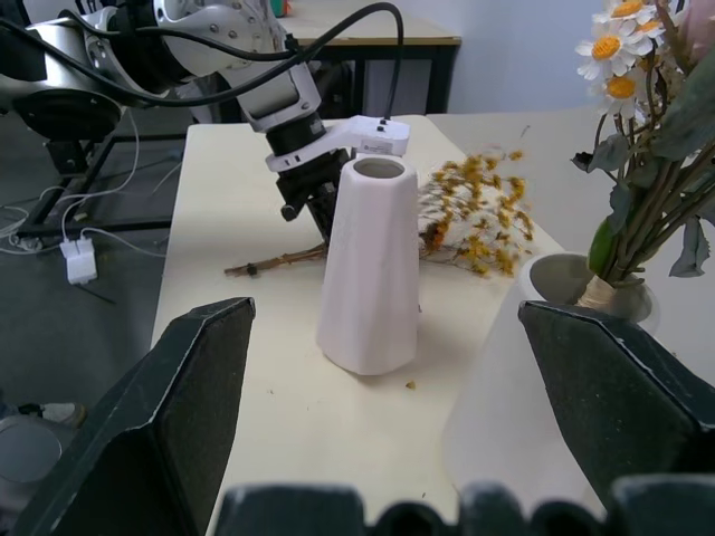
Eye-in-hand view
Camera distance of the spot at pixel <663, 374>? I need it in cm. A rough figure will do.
6 centimeters
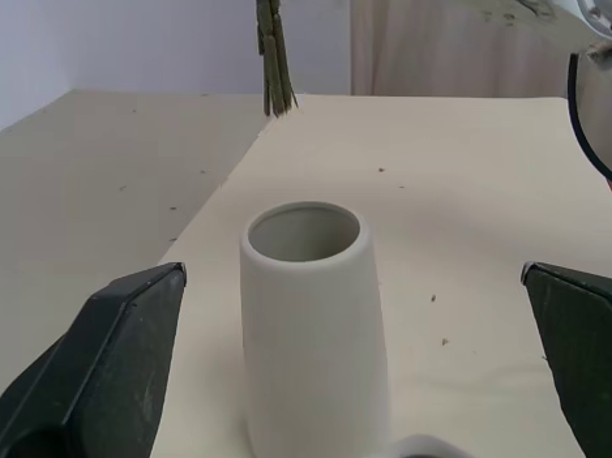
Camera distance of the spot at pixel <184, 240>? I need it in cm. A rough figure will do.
47 centimeters
